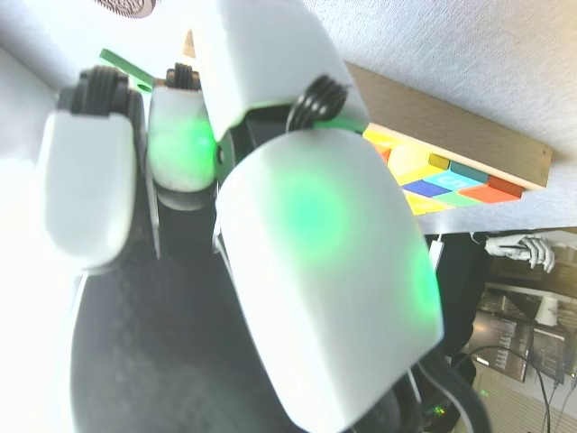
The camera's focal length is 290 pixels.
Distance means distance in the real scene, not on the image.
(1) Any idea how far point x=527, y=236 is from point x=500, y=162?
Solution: 90 cm
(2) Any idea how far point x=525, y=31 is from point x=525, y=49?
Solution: 1 cm
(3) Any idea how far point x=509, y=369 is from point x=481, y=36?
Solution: 196 cm
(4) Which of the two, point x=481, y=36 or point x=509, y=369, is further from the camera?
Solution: point x=509, y=369
